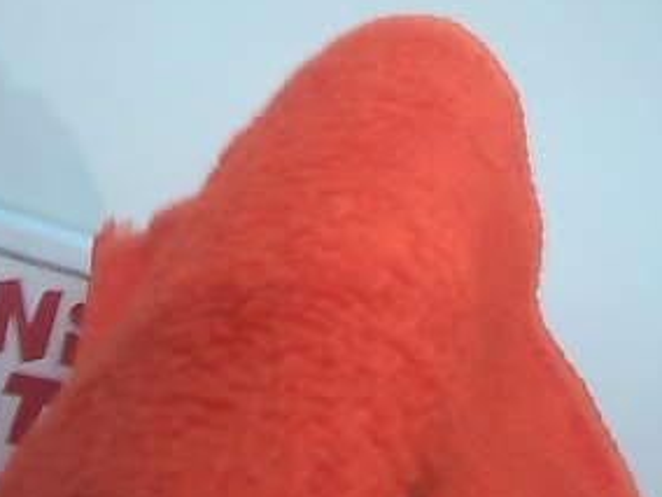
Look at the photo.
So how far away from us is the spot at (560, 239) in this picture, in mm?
About 340 mm from the camera.
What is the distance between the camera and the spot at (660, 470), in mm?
I'd say 330 mm.
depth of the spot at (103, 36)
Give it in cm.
Its depth is about 30.9 cm.
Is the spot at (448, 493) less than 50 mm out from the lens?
No.
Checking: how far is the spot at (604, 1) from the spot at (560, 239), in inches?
It's about 3.8 in.
